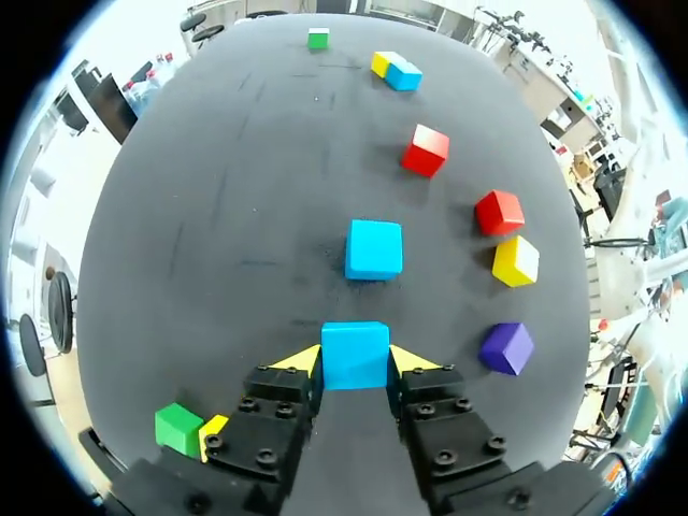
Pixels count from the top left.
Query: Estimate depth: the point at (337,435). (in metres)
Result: 0.125
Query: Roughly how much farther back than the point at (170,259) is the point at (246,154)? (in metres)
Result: 0.030
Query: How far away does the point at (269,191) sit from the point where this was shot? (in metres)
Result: 0.161
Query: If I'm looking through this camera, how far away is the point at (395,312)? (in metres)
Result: 0.153
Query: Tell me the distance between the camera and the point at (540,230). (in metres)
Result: 0.196
